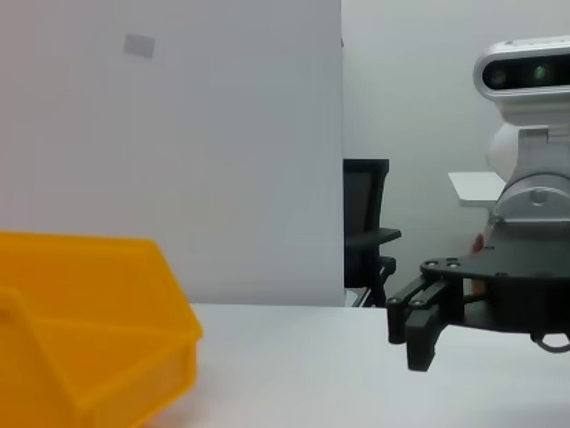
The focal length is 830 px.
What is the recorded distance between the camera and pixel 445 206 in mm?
2747

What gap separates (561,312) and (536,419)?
0.615 ft

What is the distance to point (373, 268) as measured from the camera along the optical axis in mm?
1793

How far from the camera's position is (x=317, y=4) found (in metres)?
0.80

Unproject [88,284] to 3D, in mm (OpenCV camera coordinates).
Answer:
(-135, 49, 575)

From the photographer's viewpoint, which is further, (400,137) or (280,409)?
(400,137)

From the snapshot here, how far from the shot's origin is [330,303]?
861 mm

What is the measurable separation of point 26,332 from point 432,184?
7.844 feet

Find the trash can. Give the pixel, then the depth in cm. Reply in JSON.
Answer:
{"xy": [23, 346], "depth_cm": 43.8}

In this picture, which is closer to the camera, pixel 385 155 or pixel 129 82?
pixel 129 82

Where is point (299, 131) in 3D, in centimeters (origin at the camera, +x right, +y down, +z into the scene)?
(1.4, -8.3, 82.9)

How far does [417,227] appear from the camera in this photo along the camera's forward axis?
2.77 metres

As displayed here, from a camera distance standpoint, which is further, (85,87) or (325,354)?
(85,87)

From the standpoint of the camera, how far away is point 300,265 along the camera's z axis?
2.807ft

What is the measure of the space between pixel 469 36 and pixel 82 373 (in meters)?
2.29

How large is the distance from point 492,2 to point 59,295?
2295 millimetres

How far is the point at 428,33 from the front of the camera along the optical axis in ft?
8.70

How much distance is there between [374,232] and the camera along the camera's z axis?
1.86 meters
